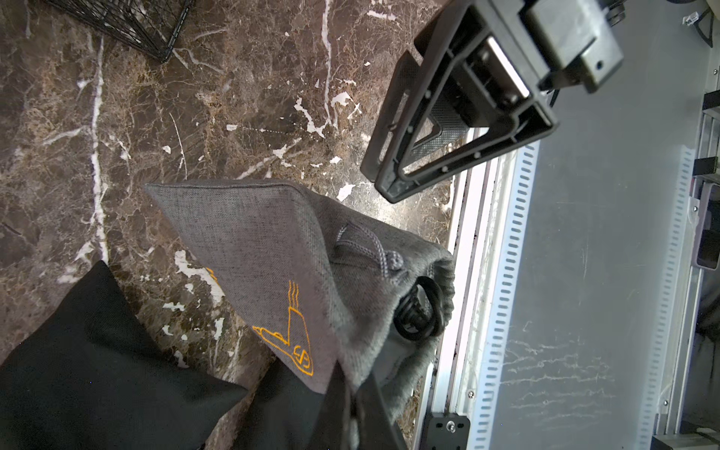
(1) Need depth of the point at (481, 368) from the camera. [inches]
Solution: 14.7 inches
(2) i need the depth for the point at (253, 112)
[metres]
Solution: 0.287 metres
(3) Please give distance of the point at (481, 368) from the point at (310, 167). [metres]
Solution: 0.365 metres
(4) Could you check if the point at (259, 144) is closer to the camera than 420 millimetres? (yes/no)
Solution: yes
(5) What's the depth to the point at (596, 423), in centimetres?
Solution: 43.6 centimetres
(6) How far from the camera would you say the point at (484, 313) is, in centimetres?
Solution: 37.3 centimetres
